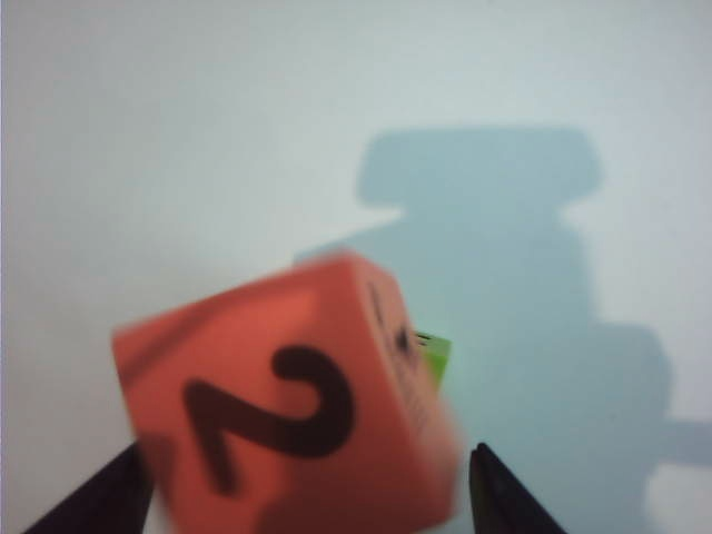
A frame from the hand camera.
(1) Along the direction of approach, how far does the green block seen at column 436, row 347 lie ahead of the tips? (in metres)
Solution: 0.077 m
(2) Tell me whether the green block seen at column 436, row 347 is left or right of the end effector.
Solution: right
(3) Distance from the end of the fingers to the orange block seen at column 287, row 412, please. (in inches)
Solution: 0.5 in
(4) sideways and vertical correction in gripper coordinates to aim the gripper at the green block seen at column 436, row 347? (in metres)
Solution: right by 0.034 m, down by 0.038 m
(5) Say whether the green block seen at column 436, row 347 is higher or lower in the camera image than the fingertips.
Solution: higher
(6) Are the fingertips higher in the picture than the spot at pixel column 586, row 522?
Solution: yes
